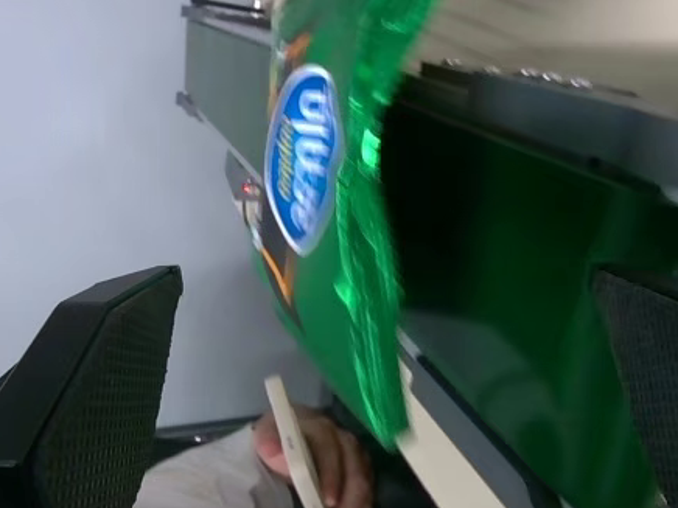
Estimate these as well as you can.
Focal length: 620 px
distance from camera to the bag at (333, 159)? around 13.7 cm
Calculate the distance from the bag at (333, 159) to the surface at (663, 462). around 8.5 cm
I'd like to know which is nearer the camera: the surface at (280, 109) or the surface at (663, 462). the surface at (663, 462)
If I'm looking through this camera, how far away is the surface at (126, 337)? around 8.0 cm
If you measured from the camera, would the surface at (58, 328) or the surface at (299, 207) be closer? the surface at (58, 328)
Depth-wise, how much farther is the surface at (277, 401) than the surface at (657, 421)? around 37.8 cm
